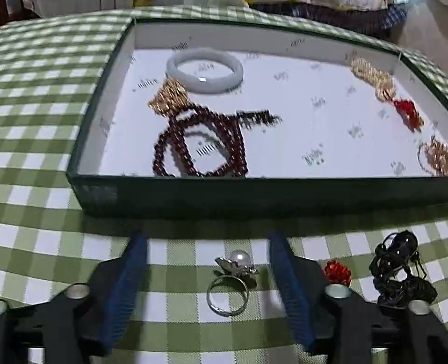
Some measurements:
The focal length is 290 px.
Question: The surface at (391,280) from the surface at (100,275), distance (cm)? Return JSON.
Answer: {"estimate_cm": 14.4}

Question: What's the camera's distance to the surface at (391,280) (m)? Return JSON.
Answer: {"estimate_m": 0.134}

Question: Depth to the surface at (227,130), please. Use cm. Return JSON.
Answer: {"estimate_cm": 19.1}

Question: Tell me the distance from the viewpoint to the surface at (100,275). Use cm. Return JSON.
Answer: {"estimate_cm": 8.3}

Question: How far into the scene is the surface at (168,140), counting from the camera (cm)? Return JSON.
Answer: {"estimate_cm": 18.5}

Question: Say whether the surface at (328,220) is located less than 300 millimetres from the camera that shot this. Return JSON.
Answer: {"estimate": true}

